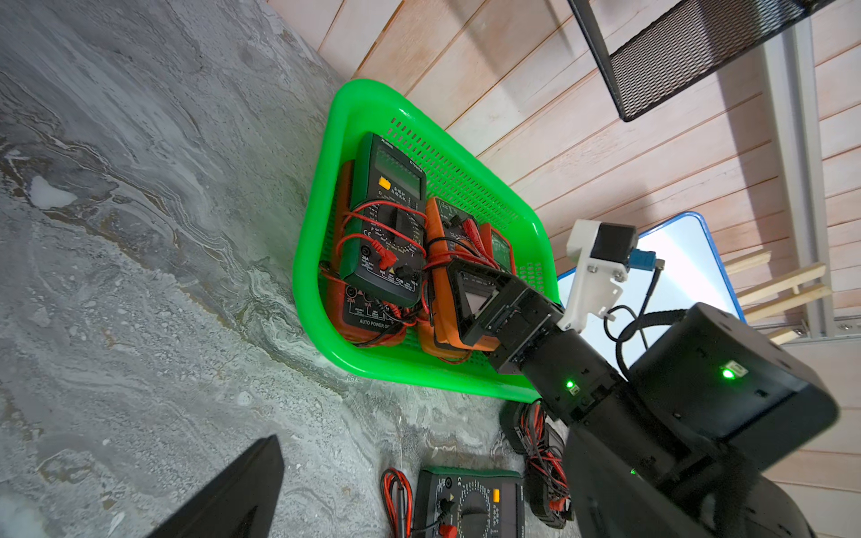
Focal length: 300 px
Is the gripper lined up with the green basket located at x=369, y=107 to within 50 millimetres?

Nope

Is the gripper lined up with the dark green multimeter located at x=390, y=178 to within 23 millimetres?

Nope

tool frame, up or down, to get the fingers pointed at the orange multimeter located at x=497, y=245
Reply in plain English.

In the gripper's frame, the vertical direction toward the orange multimeter located at x=497, y=245 is down.

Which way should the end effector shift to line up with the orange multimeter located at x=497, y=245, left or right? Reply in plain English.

To bring the tool in line with the orange multimeter located at x=497, y=245, nudge it right.

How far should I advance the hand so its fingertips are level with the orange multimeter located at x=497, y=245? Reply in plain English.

The along-axis distance from the fingertips to the orange multimeter located at x=497, y=245 works out to 34.7 centimetres.

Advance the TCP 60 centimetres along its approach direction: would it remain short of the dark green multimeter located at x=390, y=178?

Nope

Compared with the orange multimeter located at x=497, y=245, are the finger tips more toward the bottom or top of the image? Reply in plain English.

The finger tips are closer to the bottom edge than the orange multimeter located at x=497, y=245.

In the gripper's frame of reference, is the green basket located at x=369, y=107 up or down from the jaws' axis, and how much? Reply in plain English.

The up/down offset of the green basket located at x=369, y=107 from the tool axis, in the gripper's frame, is 9.2 centimetres up.

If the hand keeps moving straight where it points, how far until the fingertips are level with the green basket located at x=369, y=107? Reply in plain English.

The axial distance from the jaws to the green basket located at x=369, y=107 is 27.3 centimetres.

